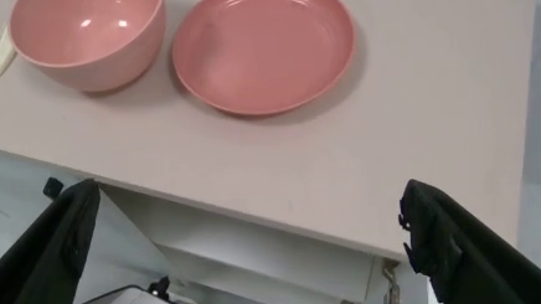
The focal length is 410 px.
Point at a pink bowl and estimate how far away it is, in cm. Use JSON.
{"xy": [86, 21], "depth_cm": 41.4}
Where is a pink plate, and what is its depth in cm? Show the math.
Position in the image: (266, 36)
Edges: (174, 47), (354, 47)
Size in the image = 354 − 174 = 180 px
True size ≈ 16.7 cm
Distance = focal length × true size ÷ size in the image = 410 × 16.7 ÷ 180 = 38.0 cm
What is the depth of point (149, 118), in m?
0.38
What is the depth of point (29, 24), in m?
0.38
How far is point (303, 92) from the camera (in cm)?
36.0
